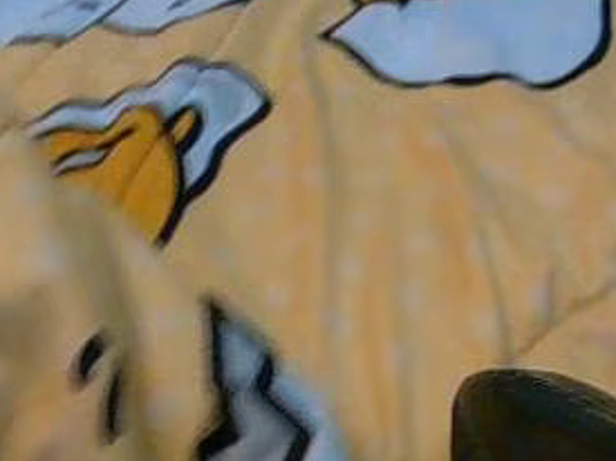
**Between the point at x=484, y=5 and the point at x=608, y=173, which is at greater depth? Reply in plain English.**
The point at x=484, y=5 is further.

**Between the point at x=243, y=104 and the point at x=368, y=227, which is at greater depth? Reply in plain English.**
The point at x=243, y=104 is further.

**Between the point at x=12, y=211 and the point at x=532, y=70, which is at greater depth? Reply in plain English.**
The point at x=532, y=70 is further.

